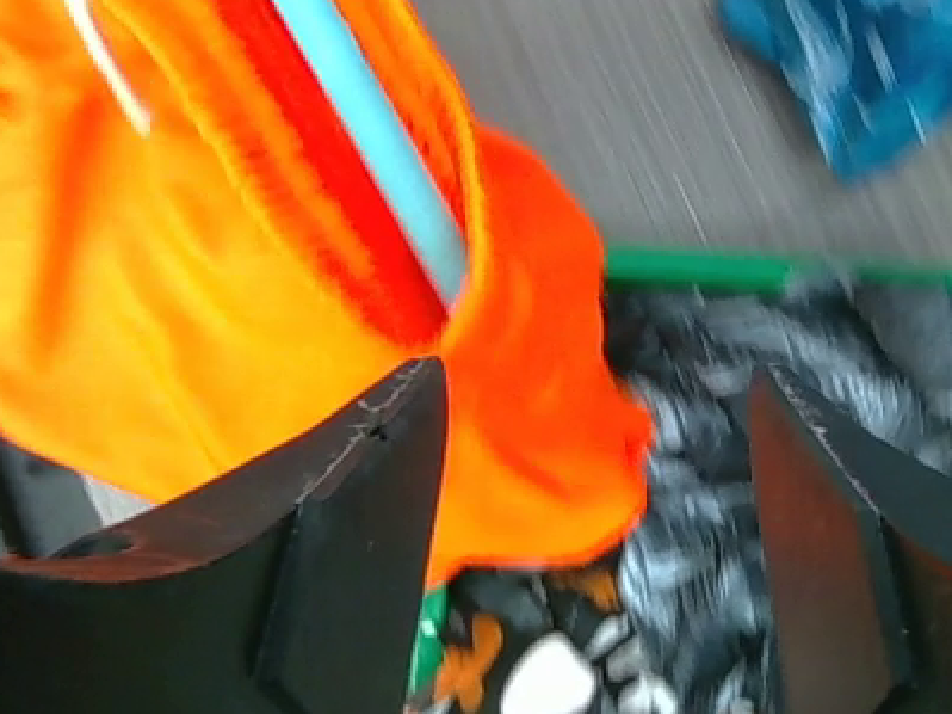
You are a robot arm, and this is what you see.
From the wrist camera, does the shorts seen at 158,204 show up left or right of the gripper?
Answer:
left
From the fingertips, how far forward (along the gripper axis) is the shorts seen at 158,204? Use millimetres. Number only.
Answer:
168
